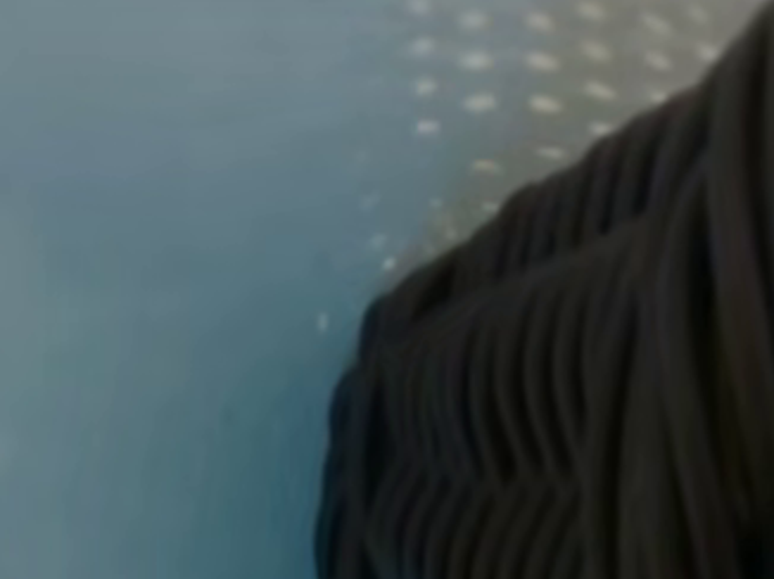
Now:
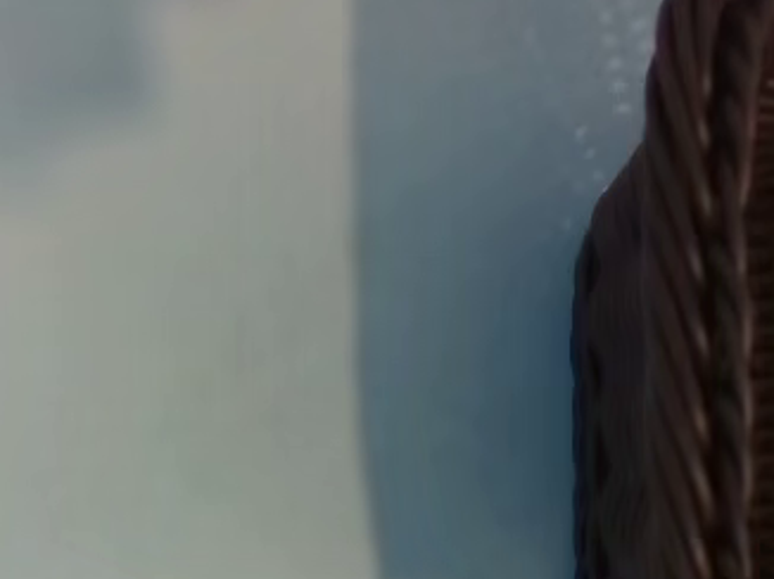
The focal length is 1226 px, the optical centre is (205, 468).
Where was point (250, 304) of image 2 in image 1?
out of view
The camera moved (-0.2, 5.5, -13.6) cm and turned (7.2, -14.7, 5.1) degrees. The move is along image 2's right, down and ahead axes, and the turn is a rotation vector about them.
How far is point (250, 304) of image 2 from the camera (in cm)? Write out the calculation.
Same point in image 1: out of view, so can't triangulate
Estimated depth ≈ 31.2 cm
